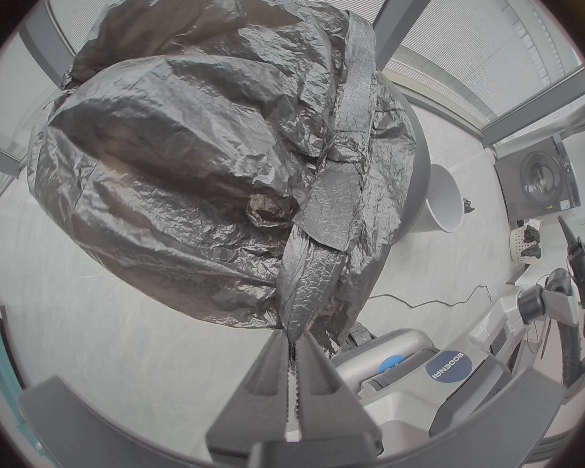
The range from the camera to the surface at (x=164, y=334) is 45 centimeters.
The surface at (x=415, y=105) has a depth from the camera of 76 centimeters.
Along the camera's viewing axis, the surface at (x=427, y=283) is 61 centimeters out.
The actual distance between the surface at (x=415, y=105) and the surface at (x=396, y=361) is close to 129 centimeters.
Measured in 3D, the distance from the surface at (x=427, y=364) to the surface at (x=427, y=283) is 56 centimeters.
